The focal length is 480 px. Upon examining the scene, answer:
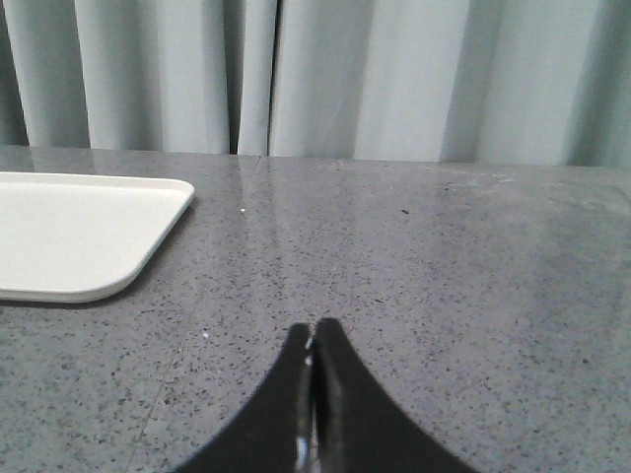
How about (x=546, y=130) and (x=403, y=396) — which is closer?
(x=403, y=396)

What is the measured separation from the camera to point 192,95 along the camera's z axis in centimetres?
63.2

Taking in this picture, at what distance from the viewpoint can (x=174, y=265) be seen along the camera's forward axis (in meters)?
0.36

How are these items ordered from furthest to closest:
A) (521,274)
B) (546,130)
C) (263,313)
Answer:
(546,130) > (521,274) > (263,313)

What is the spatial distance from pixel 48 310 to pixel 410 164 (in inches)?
18.45

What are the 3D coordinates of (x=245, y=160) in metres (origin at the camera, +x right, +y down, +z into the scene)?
(-0.088, -0.084, 0.632)

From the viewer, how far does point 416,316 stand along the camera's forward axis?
1.026ft

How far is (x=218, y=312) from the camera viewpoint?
0.31 metres

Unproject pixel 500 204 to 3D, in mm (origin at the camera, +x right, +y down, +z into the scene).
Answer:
(197, -22, 512)

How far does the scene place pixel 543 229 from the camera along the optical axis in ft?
1.49

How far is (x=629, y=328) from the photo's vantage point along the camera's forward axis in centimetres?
30.9

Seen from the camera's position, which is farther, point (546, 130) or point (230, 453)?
point (546, 130)

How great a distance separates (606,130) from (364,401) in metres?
0.71

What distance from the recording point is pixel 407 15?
1.930 ft

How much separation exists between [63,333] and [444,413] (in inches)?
8.53

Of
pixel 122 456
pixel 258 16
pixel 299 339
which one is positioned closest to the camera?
pixel 299 339

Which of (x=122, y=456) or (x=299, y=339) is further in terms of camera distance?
(x=122, y=456)

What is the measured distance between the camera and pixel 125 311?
0.31m

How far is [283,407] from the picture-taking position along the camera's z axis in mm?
77

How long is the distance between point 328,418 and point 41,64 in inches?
27.90

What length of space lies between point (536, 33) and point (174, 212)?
482 millimetres

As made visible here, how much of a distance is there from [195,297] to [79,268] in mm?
94

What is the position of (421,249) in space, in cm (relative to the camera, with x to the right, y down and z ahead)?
(9.0, 2.1, 40.3)
